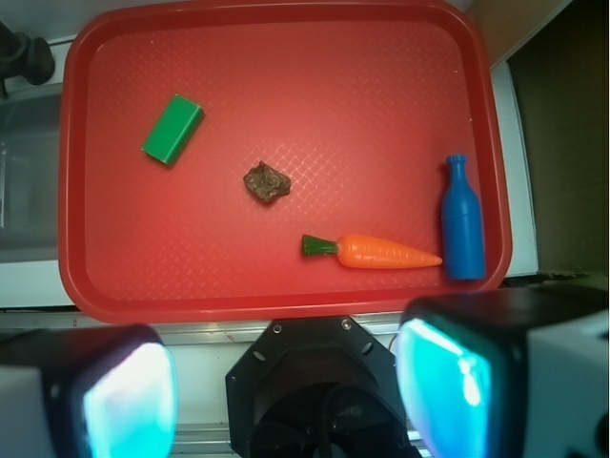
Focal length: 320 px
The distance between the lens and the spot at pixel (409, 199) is 29.1 centimeters.
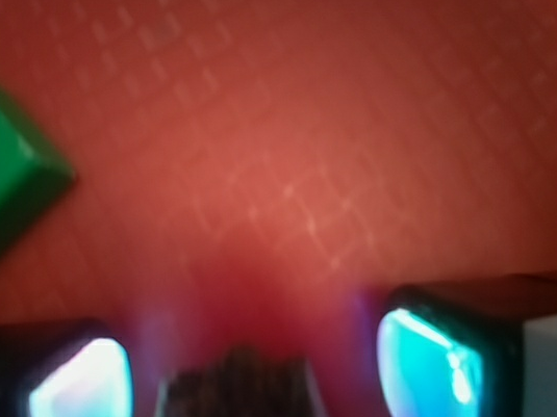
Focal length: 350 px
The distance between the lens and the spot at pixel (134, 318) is 6.4 centimeters.
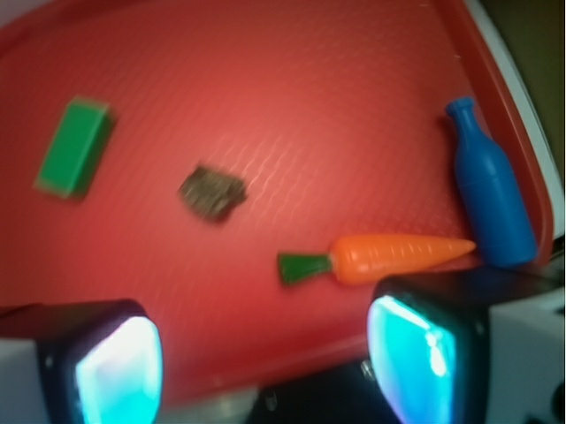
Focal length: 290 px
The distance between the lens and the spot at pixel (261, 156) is 19.7 centimeters.
